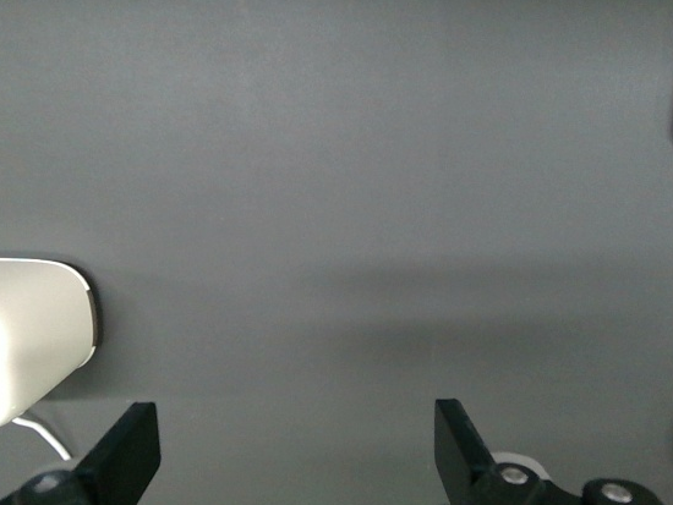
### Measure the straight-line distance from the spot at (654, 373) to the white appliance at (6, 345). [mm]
708 millimetres.

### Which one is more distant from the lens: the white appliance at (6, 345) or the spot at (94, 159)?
The spot at (94, 159).

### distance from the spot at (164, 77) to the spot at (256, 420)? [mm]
419 millimetres.

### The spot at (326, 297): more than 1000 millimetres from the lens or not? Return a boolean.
False

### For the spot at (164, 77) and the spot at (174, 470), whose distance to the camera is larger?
The spot at (174, 470).

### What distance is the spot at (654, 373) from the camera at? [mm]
587 millimetres.

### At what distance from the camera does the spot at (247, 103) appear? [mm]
516 millimetres.

